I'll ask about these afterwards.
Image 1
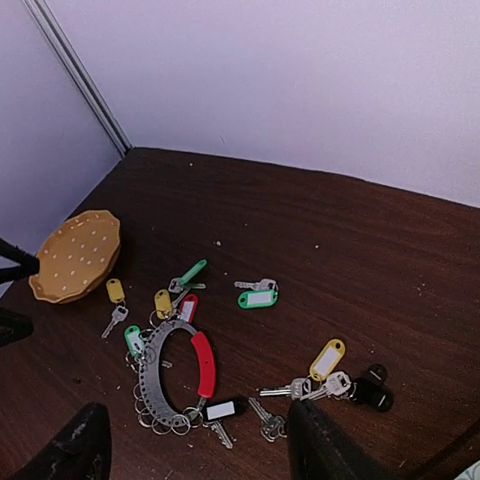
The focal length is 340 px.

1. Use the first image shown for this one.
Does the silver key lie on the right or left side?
left
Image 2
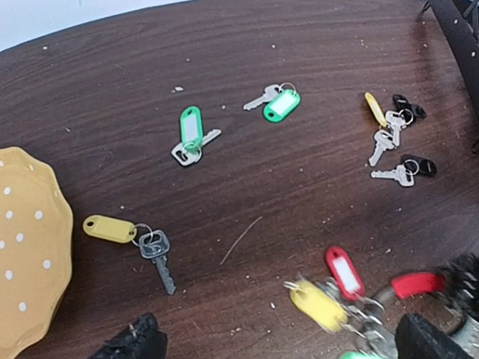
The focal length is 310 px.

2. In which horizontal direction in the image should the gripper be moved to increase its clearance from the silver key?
right
